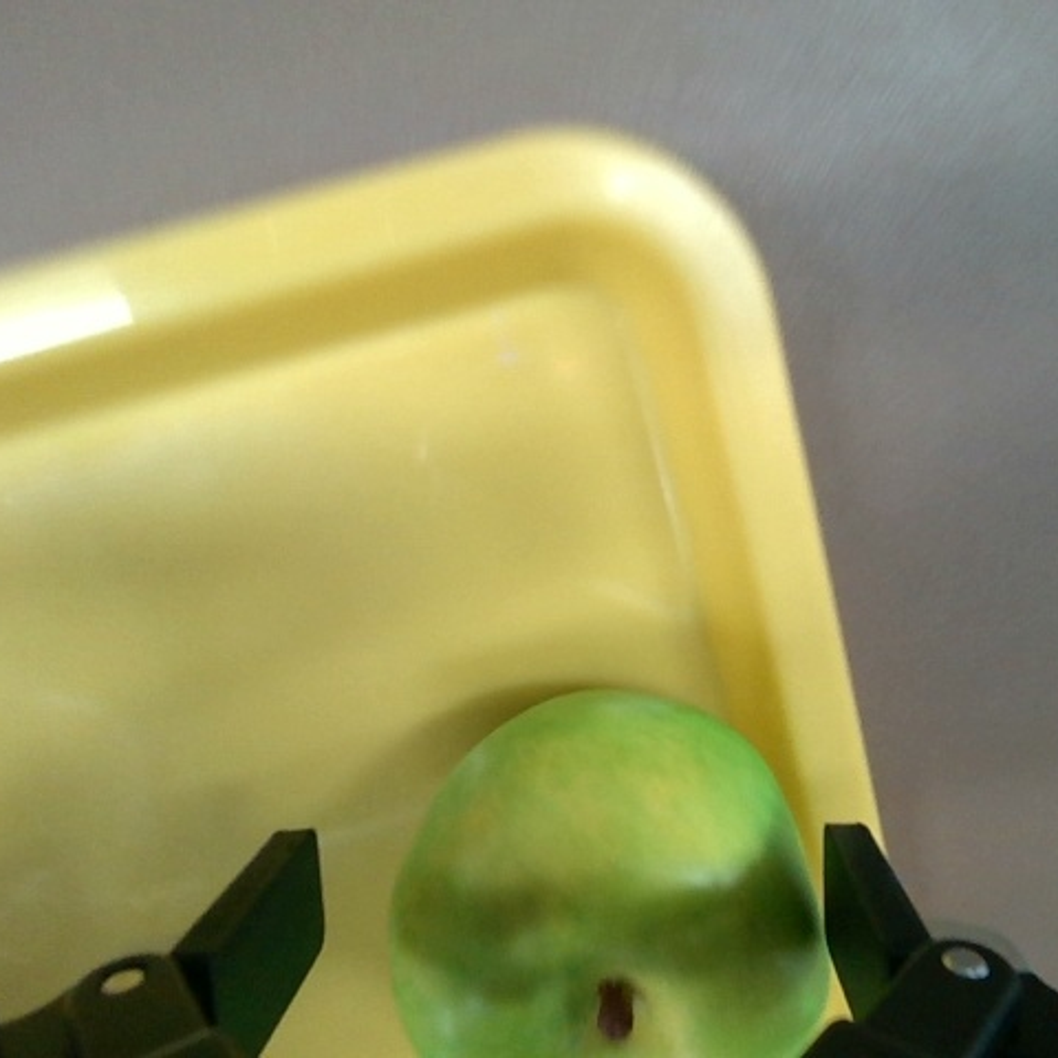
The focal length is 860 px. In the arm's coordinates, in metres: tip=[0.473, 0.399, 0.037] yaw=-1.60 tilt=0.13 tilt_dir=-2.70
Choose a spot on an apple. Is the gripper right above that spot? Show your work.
Apple: at (611, 878)
Where the gripper would land: (572, 842)
Gap right in the picture ≈ 0.007 m
Gap up in the picture ≈ 0.008 m (measured parallel to the ground, though from here the point appears below the landing spot)
Picture right, in the arm's axes = (cos(yaw), sin(yaw)) = (cos(-1.60), sin(-1.60)) = (-0.029, -1.000)
Picture up, in the arm's axes = (-sin(yaw), cos(yaw)) = (1.000, -0.029)
Move = gap right × picture right + gap up × picture up = 0.007 × (-0.029, -1.000) + 0.008 × (1.000, -0.029) = (0.008, -0.007) m
Goal = tip + move = (0.473, 0.399) + (0.008, -0.007) = (0.481, 0.392) m
Length of the move = √(0.008² + (-0.007)²) = 0.011 m
Lined up (within 0.02 m)? 0.011 < 0.02, so yes
